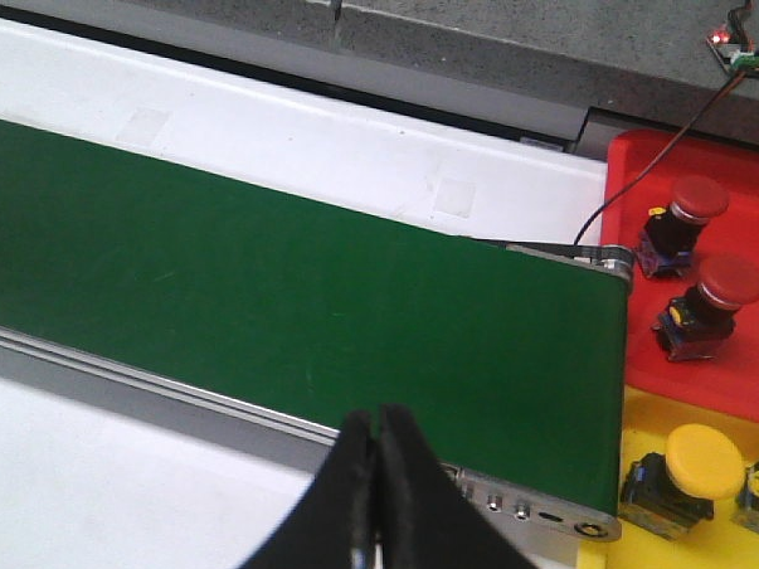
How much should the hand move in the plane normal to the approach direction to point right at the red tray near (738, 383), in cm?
Right: 24.3 centimetres, down: 13.9 centimetres.
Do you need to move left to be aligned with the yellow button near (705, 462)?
No.
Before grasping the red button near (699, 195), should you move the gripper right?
Yes.
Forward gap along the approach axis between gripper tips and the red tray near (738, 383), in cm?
27.8 centimetres.
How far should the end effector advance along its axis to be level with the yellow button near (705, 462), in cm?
16.2 centimetres.
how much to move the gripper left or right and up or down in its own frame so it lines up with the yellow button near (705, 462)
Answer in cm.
Right: 16.0 centimetres, down: 11.8 centimetres.
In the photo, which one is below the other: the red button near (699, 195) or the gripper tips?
The gripper tips.
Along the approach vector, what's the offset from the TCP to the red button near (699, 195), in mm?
320 millimetres.
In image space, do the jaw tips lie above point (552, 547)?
Yes.
